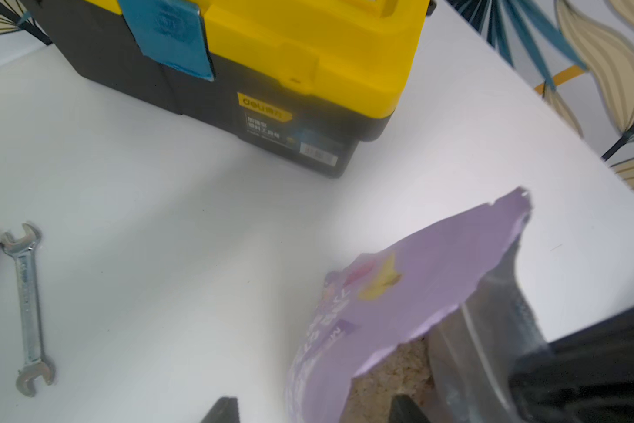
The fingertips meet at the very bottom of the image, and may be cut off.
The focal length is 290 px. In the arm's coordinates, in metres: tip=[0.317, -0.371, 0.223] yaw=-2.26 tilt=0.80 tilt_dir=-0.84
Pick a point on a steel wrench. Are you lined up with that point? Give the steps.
Steel wrench: pixel (18, 249)
Spot straight below the gripper: (281, 365)
Offset right in the image ≈ -0.256 m
Offset up in the image ≈ 0.101 m
Image right, in the arm's axes = (cos(yaw), sin(yaw)) = (cos(-2.26), sin(-2.26)) = (-0.636, -0.772)
Image up, in the arm's axes = (-sin(yaw), cos(yaw)) = (0.772, -0.636)
Move = offset right × image right + offset up × image up = -0.256 × (-0.636, -0.772) + 0.101 × (0.772, -0.636) = (0.241, 0.133) m
Target = tip + move = (0.317, -0.371) + (0.241, 0.133) = (0.558, -0.238) m
Length of the move = √(0.241² + 0.133²) = 0.275 m
Lined up (within 0.02 m)? 0.275 ≥ 0.02, so no
